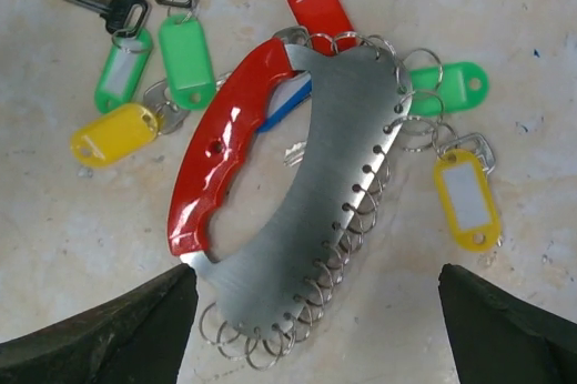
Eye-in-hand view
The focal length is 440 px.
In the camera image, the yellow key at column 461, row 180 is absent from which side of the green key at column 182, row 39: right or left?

left

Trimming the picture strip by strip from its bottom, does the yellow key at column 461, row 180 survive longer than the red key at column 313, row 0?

no

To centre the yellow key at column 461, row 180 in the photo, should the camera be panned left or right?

right

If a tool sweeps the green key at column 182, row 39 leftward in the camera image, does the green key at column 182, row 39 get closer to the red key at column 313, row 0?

no

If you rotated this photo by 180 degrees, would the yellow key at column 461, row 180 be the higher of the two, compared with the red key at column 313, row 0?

yes

